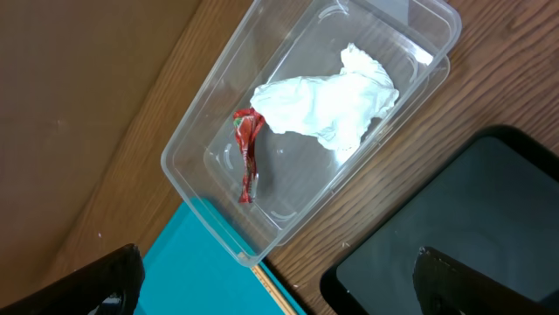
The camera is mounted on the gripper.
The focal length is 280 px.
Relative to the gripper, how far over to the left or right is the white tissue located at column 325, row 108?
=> 5.5 cm to the right
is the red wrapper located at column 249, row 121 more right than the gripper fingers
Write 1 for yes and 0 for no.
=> 0
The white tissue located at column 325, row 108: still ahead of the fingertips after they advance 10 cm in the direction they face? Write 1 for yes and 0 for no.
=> 1
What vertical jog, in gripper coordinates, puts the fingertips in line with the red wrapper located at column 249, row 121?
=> 4.9 cm down
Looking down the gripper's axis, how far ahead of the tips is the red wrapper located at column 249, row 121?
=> 30.9 cm
